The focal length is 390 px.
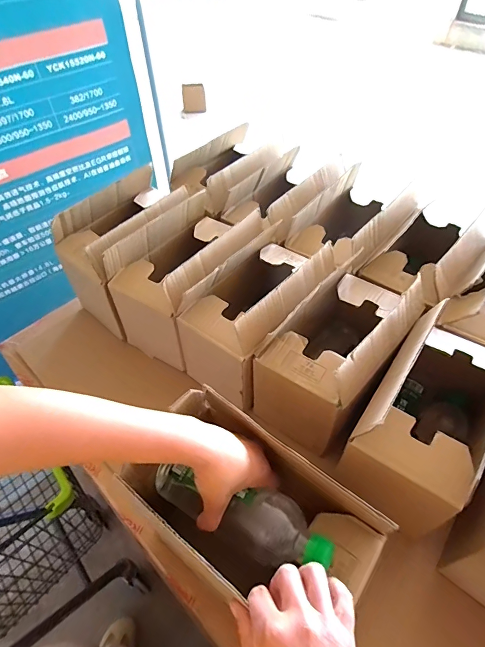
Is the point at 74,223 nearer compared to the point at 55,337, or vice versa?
the point at 74,223

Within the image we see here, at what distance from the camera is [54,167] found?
886 millimetres

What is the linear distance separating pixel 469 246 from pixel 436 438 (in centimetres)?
31.5

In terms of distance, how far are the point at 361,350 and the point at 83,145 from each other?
806 millimetres

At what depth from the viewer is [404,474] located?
0.44 metres

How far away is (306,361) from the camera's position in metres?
0.52

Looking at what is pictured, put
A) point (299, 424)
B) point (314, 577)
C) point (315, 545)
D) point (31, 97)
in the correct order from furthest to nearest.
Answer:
point (31, 97), point (299, 424), point (315, 545), point (314, 577)

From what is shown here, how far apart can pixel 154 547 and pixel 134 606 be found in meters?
0.77

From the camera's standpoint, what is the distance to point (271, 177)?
0.77 m

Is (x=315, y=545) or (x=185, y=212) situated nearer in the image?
(x=315, y=545)

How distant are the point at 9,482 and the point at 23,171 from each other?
27.81 inches

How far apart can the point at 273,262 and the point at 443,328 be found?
0.878 ft

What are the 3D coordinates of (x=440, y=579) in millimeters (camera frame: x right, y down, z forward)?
(258, 334, 506)

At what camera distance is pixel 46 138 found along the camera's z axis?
0.84 m

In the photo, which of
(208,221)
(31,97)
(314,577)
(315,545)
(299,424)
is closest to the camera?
(314,577)

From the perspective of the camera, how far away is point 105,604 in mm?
1074

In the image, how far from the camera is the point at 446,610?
1.630 ft

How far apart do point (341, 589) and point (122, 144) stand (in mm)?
999

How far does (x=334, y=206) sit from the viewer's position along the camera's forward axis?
759mm

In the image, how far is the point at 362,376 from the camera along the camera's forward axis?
0.49 metres

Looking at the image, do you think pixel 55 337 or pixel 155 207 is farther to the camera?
pixel 55 337

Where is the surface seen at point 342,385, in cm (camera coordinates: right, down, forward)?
(12.0, 7.5, 46.7)

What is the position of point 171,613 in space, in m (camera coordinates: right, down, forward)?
(-0.198, 0.807, 1.080)
